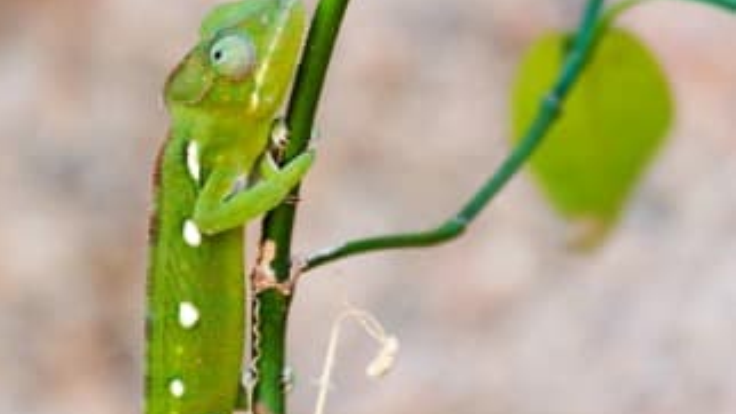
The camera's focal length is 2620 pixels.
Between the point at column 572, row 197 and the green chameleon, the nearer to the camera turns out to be the green chameleon.
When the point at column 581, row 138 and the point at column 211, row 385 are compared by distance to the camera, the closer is the point at column 211, row 385.
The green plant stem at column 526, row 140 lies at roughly 19in from the camera.
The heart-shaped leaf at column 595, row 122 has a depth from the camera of 21in.
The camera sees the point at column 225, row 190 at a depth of 17in.
